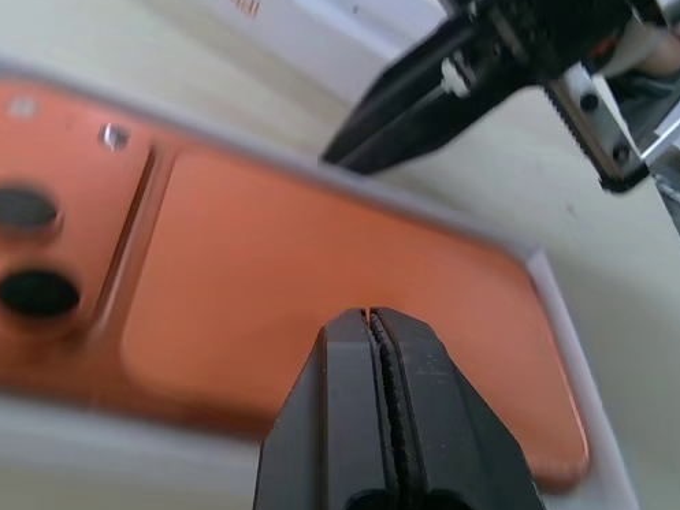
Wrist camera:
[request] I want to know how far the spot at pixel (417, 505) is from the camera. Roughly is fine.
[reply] 2 in
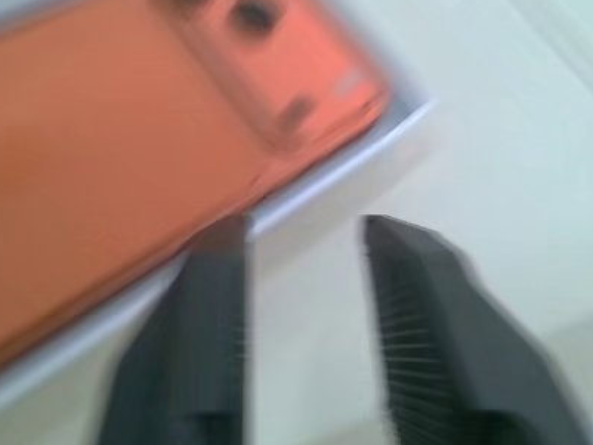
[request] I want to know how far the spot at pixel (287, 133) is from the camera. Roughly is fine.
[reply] 7 in
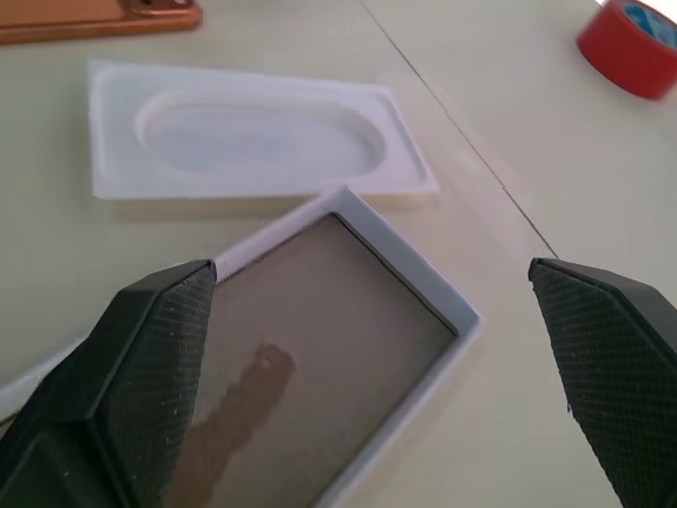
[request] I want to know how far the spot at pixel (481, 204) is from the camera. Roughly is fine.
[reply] 12 in
